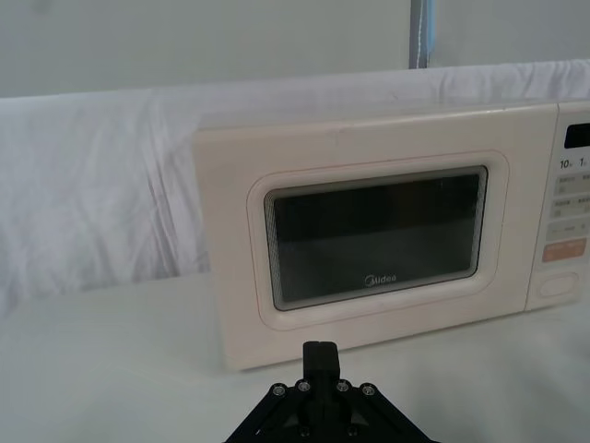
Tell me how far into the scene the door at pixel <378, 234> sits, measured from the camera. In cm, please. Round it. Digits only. 36
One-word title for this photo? Microwave
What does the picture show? A cream-coloured microwave with a dark window stands on a white surface in front of a white cloth, with a black gripper at the bottom edge.
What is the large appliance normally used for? Heating food
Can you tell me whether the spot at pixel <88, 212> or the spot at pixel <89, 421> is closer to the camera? spot at pixel <89, 421>
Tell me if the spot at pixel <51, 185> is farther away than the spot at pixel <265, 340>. yes
